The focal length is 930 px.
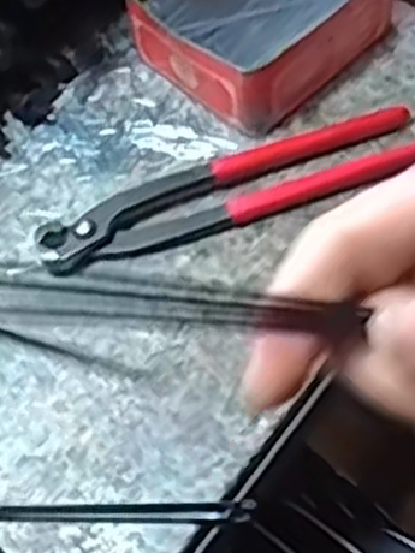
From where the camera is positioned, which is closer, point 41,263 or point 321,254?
point 321,254

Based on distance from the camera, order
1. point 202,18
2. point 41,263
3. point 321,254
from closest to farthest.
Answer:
point 321,254
point 41,263
point 202,18

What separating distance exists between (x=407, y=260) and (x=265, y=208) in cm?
26.4

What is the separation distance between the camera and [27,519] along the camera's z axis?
0.39m

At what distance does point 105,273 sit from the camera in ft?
1.48

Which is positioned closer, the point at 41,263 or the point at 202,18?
the point at 41,263

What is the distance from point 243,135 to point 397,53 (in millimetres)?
100

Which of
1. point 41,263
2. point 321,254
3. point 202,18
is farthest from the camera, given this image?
point 202,18

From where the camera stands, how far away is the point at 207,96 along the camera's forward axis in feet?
1.59

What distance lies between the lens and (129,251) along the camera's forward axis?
0.46m

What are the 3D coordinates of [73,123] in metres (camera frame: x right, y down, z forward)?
(-0.072, -0.082, 0.507)

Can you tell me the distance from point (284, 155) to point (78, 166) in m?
0.11

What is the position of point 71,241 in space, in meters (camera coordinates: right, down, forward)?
(-0.065, -0.017, 0.452)

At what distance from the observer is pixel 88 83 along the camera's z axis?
0.52 metres

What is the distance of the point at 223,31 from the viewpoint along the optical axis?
49.3 cm

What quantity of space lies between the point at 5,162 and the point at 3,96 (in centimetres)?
3.5

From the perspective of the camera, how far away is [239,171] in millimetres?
477

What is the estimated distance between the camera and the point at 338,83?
50.6 cm

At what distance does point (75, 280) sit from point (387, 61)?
210mm

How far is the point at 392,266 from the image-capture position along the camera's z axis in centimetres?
20.5

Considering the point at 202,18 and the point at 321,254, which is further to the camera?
the point at 202,18

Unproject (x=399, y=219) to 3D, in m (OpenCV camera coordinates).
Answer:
(0.042, -0.012, 0.202)

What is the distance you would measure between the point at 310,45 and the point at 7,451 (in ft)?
0.84
